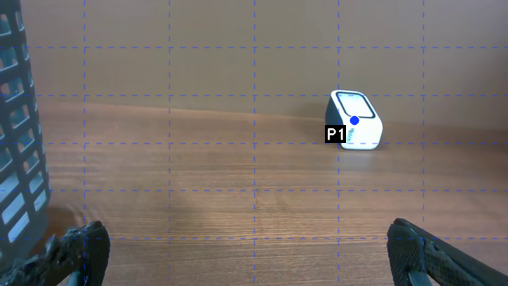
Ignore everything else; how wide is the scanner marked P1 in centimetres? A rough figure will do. 12
